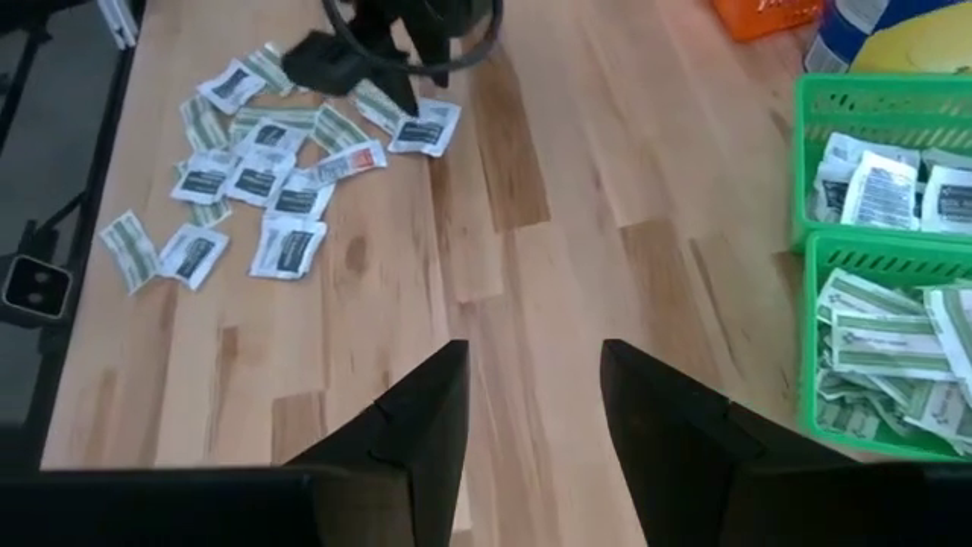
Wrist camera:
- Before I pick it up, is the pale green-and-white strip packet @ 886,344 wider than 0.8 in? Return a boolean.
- true
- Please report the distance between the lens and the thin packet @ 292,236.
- approx. 15.6 in
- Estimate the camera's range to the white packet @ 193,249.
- approx. 16.1 in
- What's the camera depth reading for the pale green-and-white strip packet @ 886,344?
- approx. 10.0 in
